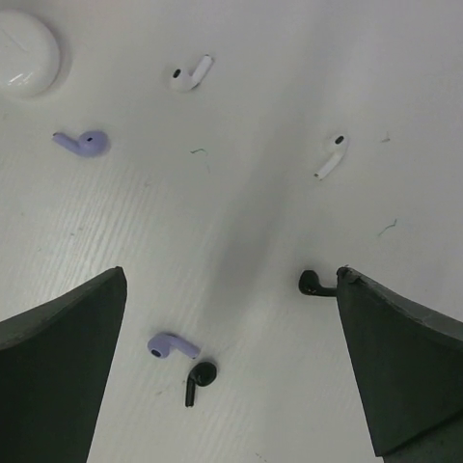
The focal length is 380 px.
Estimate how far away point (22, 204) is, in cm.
24.0
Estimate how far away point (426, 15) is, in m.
0.248
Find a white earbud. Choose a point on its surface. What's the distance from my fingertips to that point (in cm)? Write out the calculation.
Where the fingertips would meet: pixel (230, 275), depth ≈ 14.9 cm
White earbud: pixel (182, 82), depth ≈ 23.2 cm
Forward = object depth − fingertip depth = 23.2 − 14.9 = 8.3 cm
Right of the fingertips ≈ -3.1 cm
Down from the fingertips ≈ -11.0 cm
Total distance = √(forward² + right² + down²) = √(8.3² + (-3.1)² + (-11.0)²) = 14.1 cm
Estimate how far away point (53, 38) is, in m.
0.229
